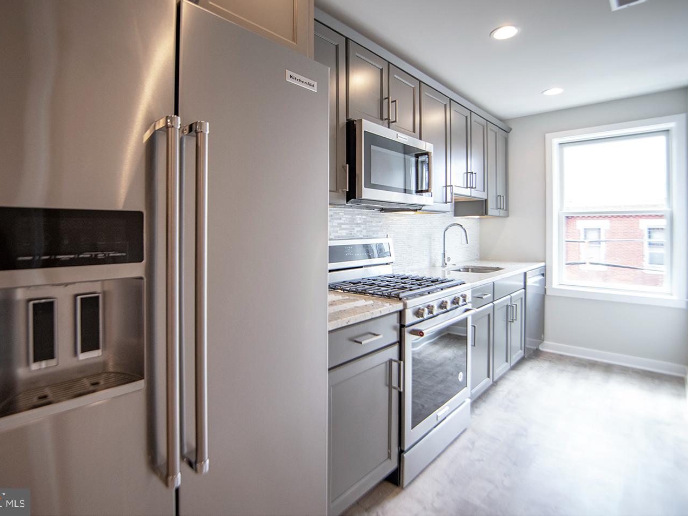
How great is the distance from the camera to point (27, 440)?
65cm

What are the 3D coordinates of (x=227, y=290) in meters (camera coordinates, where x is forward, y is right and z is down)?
(0.94, -0.30, 0.09)

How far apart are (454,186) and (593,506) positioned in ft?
7.20

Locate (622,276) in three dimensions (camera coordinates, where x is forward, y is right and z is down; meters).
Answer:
(3.69, 2.75, 0.18)

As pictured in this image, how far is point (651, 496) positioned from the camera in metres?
1.83

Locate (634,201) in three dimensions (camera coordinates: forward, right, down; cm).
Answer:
(358, 278, -54)

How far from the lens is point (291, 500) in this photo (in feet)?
3.72

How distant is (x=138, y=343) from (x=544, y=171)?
4250 mm

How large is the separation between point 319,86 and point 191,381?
98cm

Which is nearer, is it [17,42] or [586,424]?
[17,42]

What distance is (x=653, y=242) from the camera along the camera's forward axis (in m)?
3.51

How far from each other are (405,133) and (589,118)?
249 centimetres

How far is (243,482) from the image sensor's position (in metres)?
0.99

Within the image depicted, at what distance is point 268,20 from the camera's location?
1183 millimetres

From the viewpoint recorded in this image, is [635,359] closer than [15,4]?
No

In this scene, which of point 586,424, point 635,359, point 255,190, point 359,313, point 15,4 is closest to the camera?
point 15,4

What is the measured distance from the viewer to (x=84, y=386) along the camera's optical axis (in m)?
0.74

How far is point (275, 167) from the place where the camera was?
1.06 meters

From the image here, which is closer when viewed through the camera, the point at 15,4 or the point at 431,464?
the point at 15,4

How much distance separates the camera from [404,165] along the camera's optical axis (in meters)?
2.34

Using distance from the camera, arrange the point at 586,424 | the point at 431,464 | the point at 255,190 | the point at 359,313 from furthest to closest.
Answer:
the point at 586,424, the point at 431,464, the point at 359,313, the point at 255,190

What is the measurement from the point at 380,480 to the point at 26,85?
1.86 m

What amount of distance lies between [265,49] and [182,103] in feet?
1.10
